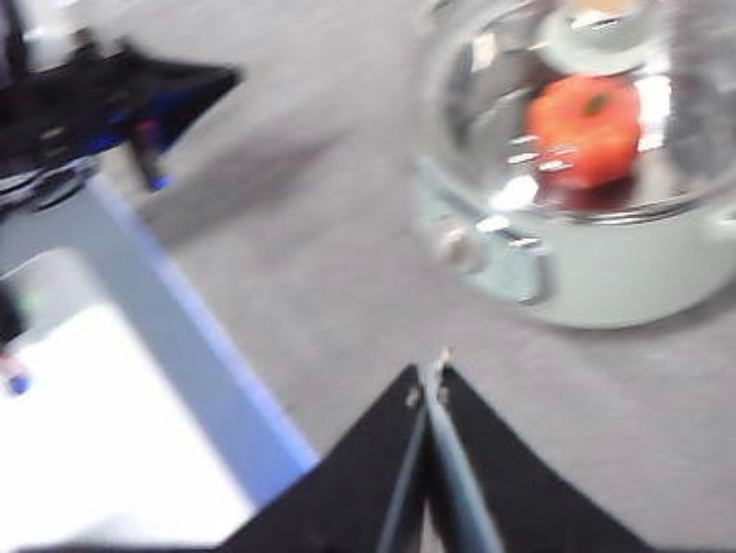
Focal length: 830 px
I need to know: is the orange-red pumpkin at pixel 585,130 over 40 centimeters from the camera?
Yes.
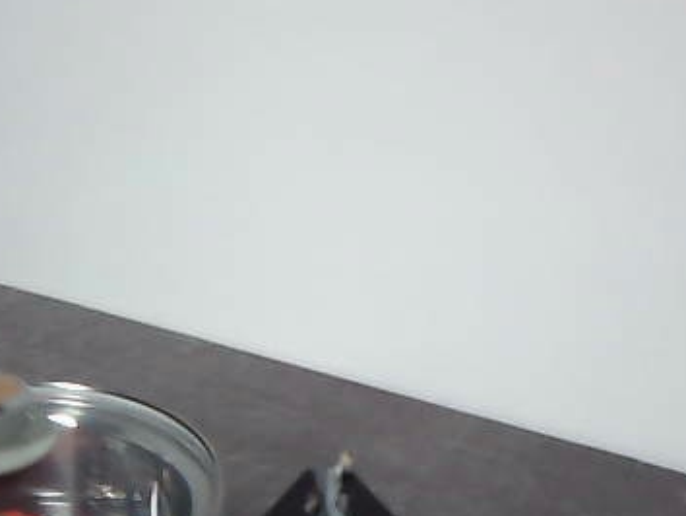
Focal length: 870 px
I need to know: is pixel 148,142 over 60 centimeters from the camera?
Yes.
